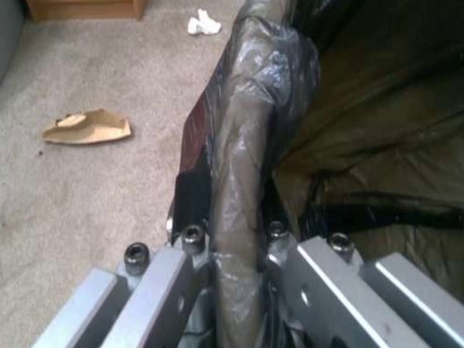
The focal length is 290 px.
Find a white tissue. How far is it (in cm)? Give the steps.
Pixel: (204, 24)
Endpoints: (188, 22), (219, 22)
Size in pixels = 219 - 188 = 31 px
Actual size ~ 10.2 cm
Distance = focal length * actual size / size in pixels = 290 * 10.2 / 31 = 95.4 cm
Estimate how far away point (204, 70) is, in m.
0.857
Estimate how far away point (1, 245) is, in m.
0.617
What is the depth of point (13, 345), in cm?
51.4
